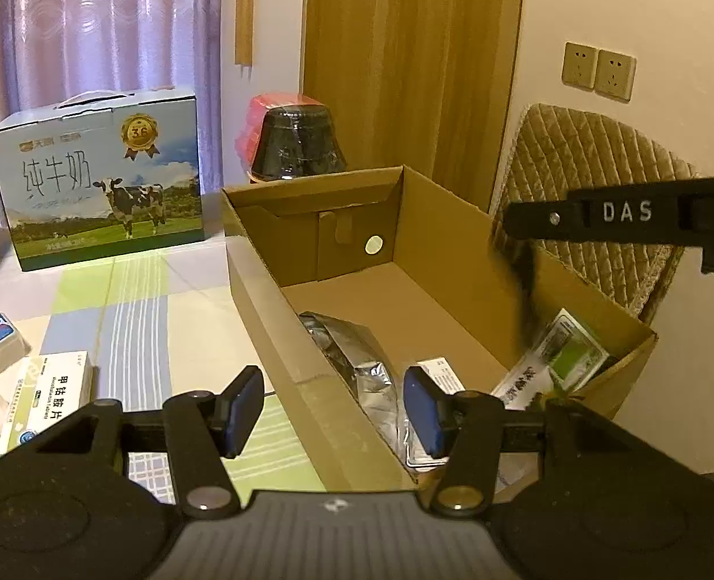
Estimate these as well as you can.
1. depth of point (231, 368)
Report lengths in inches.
15.1 in
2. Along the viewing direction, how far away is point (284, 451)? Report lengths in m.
0.315 m
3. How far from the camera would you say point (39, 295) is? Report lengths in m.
0.427 m
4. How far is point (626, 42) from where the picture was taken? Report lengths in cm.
58.3 cm
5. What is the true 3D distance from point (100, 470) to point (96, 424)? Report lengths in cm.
2.4 cm
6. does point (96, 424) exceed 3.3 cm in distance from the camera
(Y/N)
Y
